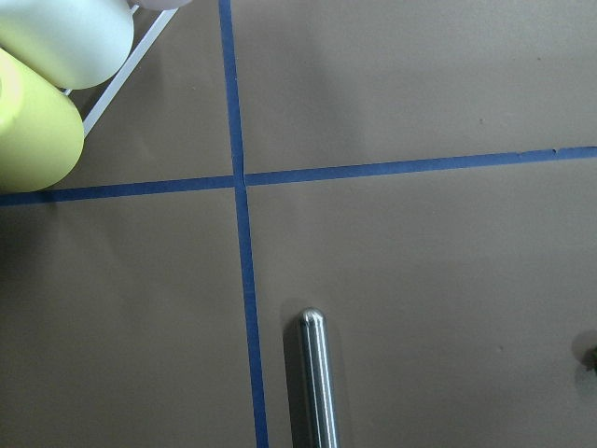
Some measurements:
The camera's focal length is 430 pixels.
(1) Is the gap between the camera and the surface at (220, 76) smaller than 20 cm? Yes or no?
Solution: no
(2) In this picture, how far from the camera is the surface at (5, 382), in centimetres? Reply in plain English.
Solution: 35.4 cm.
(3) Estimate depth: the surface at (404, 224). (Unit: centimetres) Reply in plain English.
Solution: Looks like 36.1 cm.
